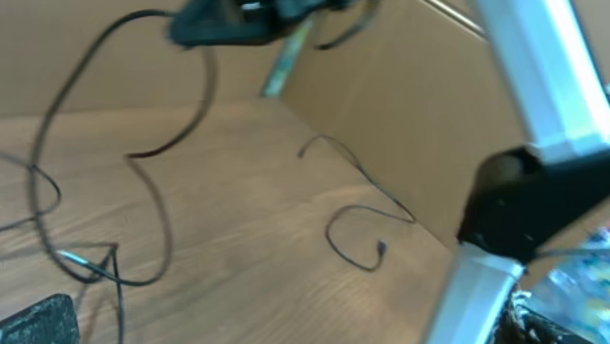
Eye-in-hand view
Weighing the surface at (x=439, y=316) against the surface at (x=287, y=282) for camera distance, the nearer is the surface at (x=439, y=316).
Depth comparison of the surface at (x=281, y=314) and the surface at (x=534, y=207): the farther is the surface at (x=281, y=314).
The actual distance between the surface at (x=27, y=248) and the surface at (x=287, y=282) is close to 39 centimetres.
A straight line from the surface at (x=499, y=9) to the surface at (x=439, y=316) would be 28 centimetres long.
